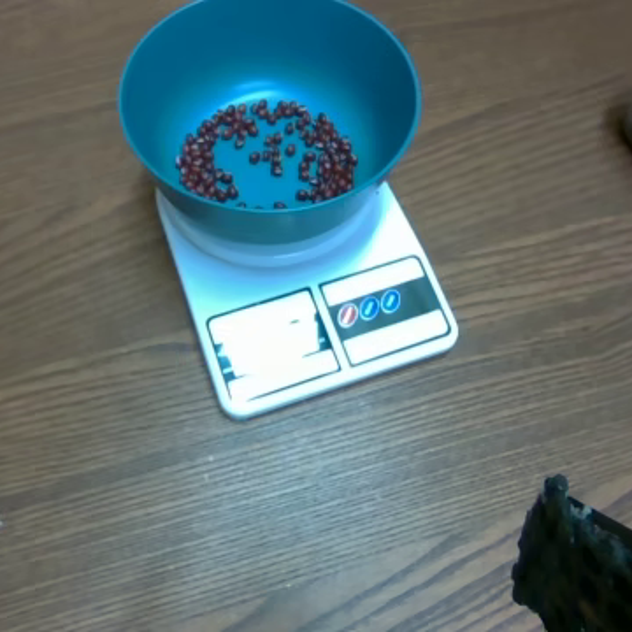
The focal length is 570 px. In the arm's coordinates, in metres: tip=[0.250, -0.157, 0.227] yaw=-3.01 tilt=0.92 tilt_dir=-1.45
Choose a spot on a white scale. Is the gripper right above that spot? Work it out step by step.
White scale: at (320, 309)
Going straight down, the gripper lands at: (253, 574)
Offset right in the picture ≈ 0.039 m
Offset up in the picture ≈ 0.147 m
Picture right, in the arm's axes = (cos(yaw), sin(yaw)) = (cos(-3.01), sin(-3.01)) = (-0.991, -0.131)
Picture up, in the arm's axes = (-sin(yaw), cos(yaw)) = (0.131, -0.991)
Move = offset right * picture right + offset up * picture up = 0.039 * (-0.991, -0.131) + 0.147 * (0.131, -0.991) = (-0.019, -0.151) m
Target = tip + move = (0.250, -0.157) + (-0.019, -0.151) = (0.231, -0.308) m
Length of the move = sqrt((-0.019)^2 + (-0.151)^2) = 0.152 m
Lined up (within 0.02 m)? 0.152 >= 0.02, so no
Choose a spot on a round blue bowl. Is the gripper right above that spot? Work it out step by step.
Round blue bowl: at (237, 51)
Going straight down, the gripper lands at: (253, 574)
Offset right in the picture ≈ -0.016 m
Offset up in the picture ≈ 0.309 m
Picture right, in the arm's axes = (cos(yaw), sin(yaw)) = (cos(-3.01), sin(-3.01)) = (-0.991, -0.131)
Picture up, in the arm's axes = (-sin(yaw), cos(yaw)) = (0.131, -0.991)
Move = offset right * picture right + offset up * picture up = -0.016 * (-0.991, -0.131) + 0.309 * (0.131, -0.991) = (0.056, -0.304) m
Target = tip + move = (0.250, -0.157) + (0.056, -0.304) = (0.306, -0.461) m
Length of the move = sqrt(0.056^2 + (-0.304)^2) = 0.309 m
Lined up (within 0.02 m)? 0.309 >= 0.02, so no
